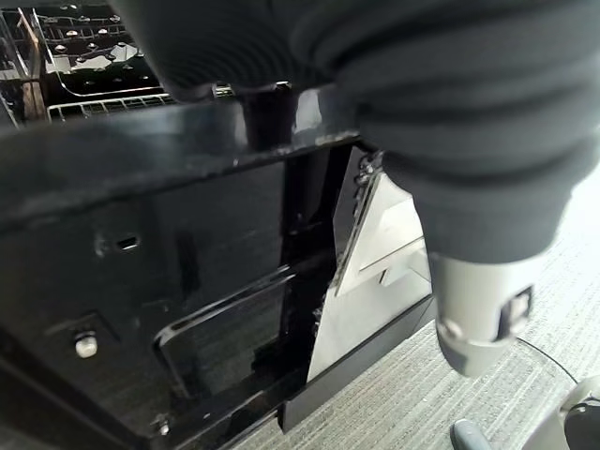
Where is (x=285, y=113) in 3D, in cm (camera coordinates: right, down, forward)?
(-0.6, -4.0, 9.1)

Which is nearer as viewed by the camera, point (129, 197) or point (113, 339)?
point (129, 197)

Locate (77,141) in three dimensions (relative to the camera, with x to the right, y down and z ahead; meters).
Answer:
(-0.053, -0.023, 0.069)

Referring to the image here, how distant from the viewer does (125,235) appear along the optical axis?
89 millimetres

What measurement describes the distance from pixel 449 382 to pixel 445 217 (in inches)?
28.98

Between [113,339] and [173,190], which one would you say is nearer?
[173,190]

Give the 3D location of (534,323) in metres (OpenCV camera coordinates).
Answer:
(0.624, 0.224, 0.793)

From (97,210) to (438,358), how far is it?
0.781 meters

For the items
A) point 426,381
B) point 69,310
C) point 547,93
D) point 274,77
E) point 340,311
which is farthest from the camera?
point 426,381

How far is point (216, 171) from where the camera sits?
0.088 metres

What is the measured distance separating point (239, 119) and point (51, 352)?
106 mm

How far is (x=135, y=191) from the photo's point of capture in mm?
82

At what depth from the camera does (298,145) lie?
10.1 cm

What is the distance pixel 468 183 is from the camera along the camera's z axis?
0.063m

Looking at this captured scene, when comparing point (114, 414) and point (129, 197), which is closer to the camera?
point (129, 197)

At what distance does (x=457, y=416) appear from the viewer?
613 millimetres

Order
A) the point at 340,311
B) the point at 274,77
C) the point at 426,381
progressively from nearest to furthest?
the point at 274,77 → the point at 340,311 → the point at 426,381

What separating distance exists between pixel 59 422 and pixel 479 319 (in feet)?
0.582

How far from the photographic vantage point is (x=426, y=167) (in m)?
0.065

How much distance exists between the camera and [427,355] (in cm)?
70.1

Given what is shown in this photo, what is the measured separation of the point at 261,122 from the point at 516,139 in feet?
0.211

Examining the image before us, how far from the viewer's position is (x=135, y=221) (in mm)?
88

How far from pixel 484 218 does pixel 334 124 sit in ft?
0.195
